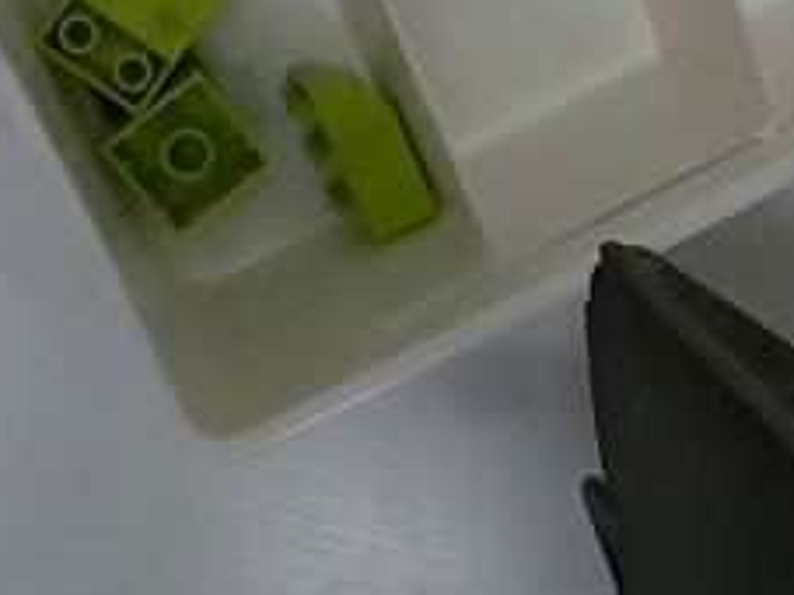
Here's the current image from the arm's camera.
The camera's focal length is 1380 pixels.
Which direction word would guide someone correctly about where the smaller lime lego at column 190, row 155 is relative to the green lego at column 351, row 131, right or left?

left

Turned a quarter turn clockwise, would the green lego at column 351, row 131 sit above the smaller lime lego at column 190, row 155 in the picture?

no

